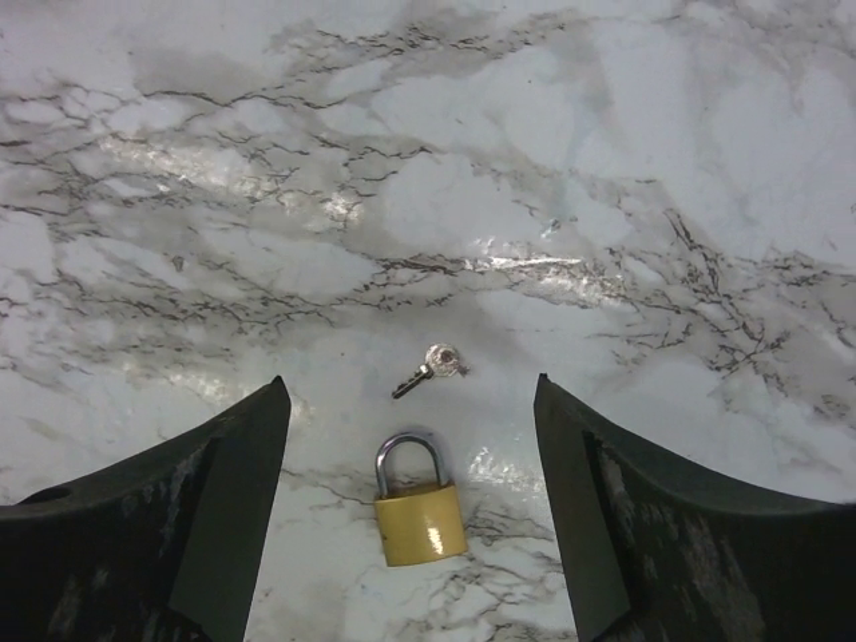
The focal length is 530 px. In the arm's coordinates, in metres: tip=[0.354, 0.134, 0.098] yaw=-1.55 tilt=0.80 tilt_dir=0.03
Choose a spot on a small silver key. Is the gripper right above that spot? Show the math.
Small silver key: pixel (430, 365)
Where the gripper would land: (420, 355)
Error right in the picture ≈ 0.004 m
Error up in the picture ≈ -0.005 m
Picture right, in the arm's axes = (cos(yaw), sin(yaw)) = (cos(-1.55), sin(-1.55)) = (0.021, -1.000)
Picture up, in the arm's axes = (-sin(yaw), cos(yaw)) = (1.000, 0.021)
Move = error right × picture right + error up × picture up = 0.004 × (0.021, -1.000) + (-0.005) × (1.000, 0.021) = (-0.005, -0.004) m
Target = tip + move = (0.354, 0.134) + (-0.005, -0.004) = (0.349, 0.130) m
Distance to move = √((-0.005)² + (-0.004)²) = 0.006 m
Lined up (within 0.02 m)? 0.006 < 0.02, so yes
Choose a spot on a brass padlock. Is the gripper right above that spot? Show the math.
Brass padlock: pixel (417, 515)
Where the gripper would land: (420, 355)
Error right in the picture ≈ -0.001 m
Error up in the picture ≈ -0.068 m
Picture right, in the arm's axes = (cos(yaw), sin(yaw)) = (cos(-1.55), sin(-1.55)) = (0.021, -1.000)
Picture up, in the arm's axes = (-sin(yaw), cos(yaw)) = (1.000, 0.021)
Move = error right × picture right + error up × picture up = -0.001 × (0.021, -1.000) + (-0.068) × (1.000, 0.021) = (-0.068, 0.000) m
Target = tip + move = (0.354, 0.134) + (-0.068, 0.000) = (0.286, 0.134) m
Distance to move = √((-0.068)² + 0.000²) = 0.068 m
Lined up (within 0.02 m)? 0.068 ≥ 0.02, so no
